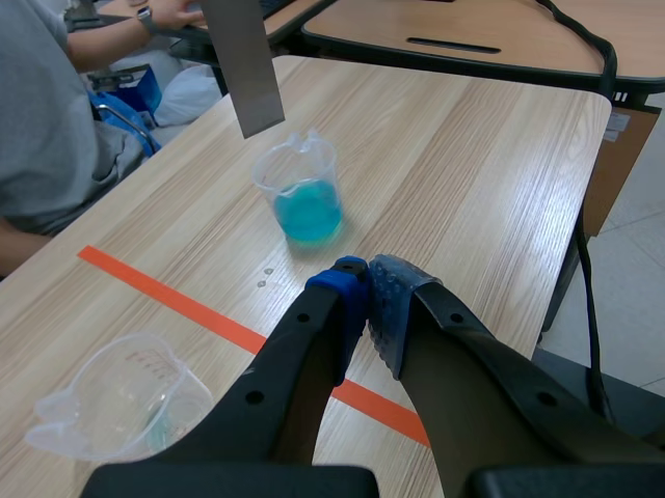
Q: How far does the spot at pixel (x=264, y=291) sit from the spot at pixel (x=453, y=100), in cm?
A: 41.3 centimetres
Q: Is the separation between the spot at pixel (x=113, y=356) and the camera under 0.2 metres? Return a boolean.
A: False
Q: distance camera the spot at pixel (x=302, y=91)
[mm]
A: 701 millimetres
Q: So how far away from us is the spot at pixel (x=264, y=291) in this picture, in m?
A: 0.444 metres
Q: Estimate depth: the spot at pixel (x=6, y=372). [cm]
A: 42.8 centimetres
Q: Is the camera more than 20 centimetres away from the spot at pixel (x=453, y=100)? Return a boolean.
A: True
